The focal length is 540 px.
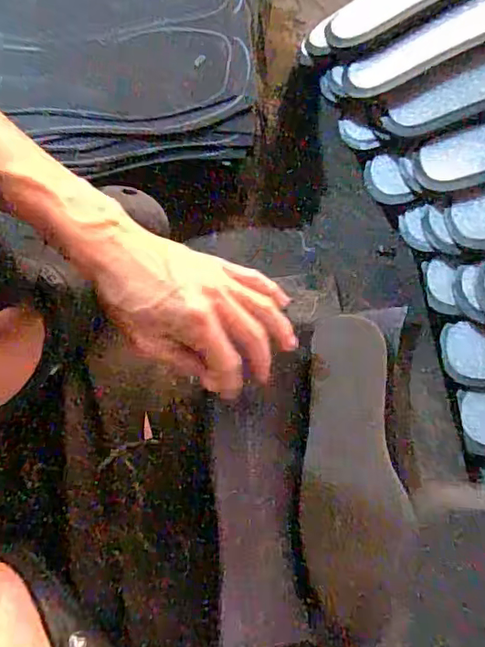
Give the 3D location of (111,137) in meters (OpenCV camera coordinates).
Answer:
(-0.122, -0.175, 0.495)

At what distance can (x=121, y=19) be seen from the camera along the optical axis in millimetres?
536

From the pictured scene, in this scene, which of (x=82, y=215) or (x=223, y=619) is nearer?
(x=82, y=215)

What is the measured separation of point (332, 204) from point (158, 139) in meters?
0.189

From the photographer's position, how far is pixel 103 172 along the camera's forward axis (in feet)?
1.664

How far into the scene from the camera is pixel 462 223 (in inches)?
18.61

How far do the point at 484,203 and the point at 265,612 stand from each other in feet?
1.273

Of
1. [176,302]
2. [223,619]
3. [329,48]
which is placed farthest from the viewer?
[329,48]

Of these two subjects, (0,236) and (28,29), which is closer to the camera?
(0,236)

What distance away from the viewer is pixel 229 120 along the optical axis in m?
0.495

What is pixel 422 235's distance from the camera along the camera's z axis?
0.503 meters

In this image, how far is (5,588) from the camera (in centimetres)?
45.3

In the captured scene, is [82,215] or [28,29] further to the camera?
[28,29]

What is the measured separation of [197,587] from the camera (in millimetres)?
472

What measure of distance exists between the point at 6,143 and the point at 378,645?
1.584 feet

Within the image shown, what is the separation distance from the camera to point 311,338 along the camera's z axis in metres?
0.490

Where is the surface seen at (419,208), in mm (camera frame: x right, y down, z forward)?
(167, -109, 496)

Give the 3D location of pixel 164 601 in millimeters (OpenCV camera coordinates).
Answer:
(-63, 224, 467)

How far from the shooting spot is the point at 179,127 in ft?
1.639

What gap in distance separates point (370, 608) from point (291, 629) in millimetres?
66

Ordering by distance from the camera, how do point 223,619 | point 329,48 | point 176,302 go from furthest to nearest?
point 329,48
point 223,619
point 176,302

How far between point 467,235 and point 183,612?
1.310ft

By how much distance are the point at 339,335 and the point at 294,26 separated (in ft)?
1.203
